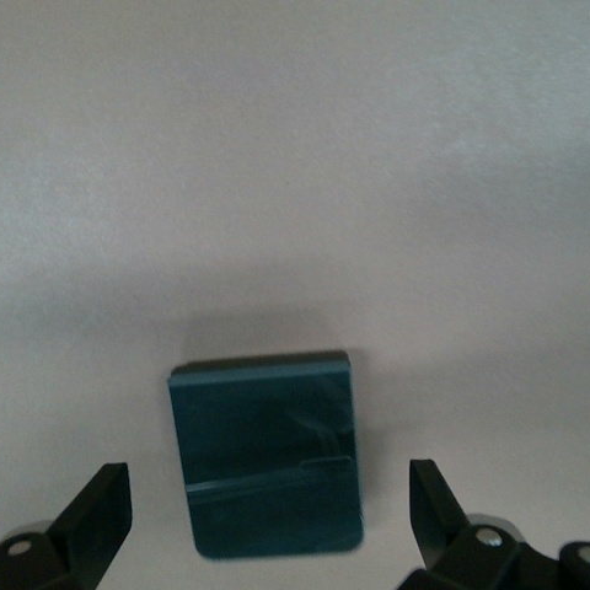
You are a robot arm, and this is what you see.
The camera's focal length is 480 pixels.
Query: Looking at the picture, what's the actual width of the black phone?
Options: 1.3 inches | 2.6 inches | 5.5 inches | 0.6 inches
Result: 2.6 inches
